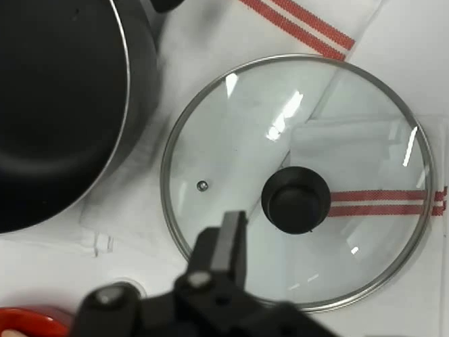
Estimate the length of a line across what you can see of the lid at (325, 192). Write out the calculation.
Physical span ≈ 24.8 cm
Edge pixels: (184, 111), (416, 245)
Span in pixels = √((416 − 184)² + (245 − 111)²) = 268 px
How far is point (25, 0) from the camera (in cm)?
42.7
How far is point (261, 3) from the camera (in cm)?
42.4
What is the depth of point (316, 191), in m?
0.407
